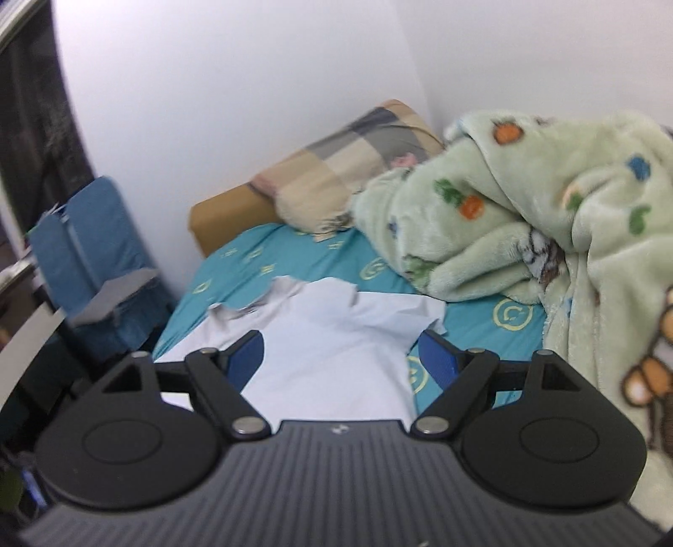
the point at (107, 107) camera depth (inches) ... 39
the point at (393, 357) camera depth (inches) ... 18
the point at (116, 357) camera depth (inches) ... 40
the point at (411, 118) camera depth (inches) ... 43
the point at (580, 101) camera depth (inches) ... 17
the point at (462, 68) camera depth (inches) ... 32
